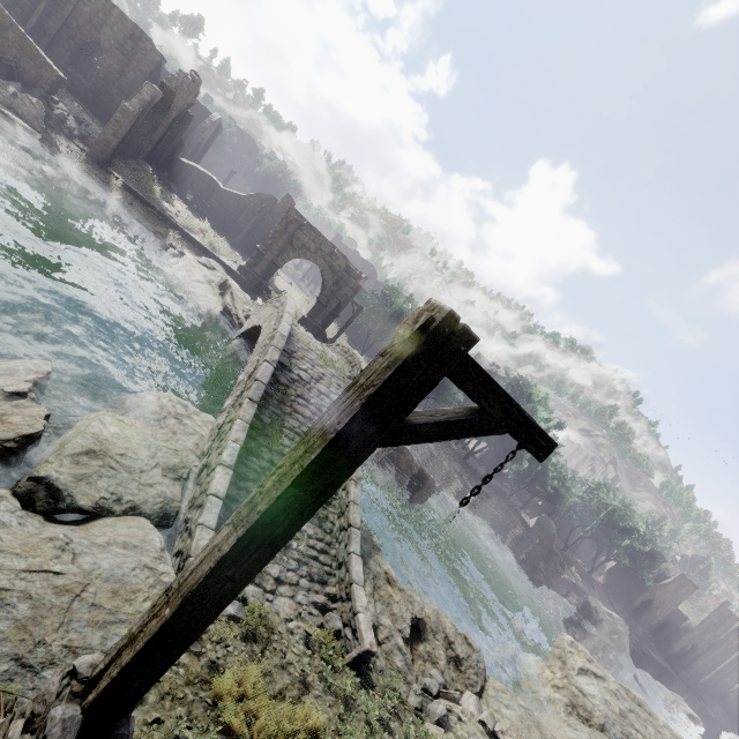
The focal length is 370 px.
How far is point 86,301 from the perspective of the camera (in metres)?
13.7

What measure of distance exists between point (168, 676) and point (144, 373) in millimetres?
10291

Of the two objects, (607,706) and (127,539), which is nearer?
(127,539)

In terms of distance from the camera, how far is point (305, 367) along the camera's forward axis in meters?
12.7

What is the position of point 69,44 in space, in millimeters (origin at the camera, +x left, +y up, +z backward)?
(22478, 24384, -27719)

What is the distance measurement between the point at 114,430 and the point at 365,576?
7.02m

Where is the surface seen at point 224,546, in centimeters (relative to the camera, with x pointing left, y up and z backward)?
(90, -110, -229)

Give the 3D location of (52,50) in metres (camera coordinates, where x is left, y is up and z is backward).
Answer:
(23.68, 23.86, -27.61)

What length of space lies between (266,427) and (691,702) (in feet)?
250

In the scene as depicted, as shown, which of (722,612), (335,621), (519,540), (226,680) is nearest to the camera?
(226,680)

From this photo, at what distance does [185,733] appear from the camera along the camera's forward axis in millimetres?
4137

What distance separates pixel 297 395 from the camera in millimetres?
11656

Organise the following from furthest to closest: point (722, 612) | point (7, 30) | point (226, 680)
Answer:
point (722, 612) > point (7, 30) > point (226, 680)

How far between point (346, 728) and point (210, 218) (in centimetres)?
3531

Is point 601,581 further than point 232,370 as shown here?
Yes

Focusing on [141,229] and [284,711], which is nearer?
[284,711]

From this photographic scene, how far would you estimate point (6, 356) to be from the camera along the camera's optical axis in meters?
8.52

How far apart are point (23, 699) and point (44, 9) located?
41.2m

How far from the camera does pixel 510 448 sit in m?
41.5

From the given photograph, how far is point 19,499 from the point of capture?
5.23 metres

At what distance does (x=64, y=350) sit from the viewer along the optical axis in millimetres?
10500

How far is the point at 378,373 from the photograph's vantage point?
216 centimetres

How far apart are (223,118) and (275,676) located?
72.8 metres
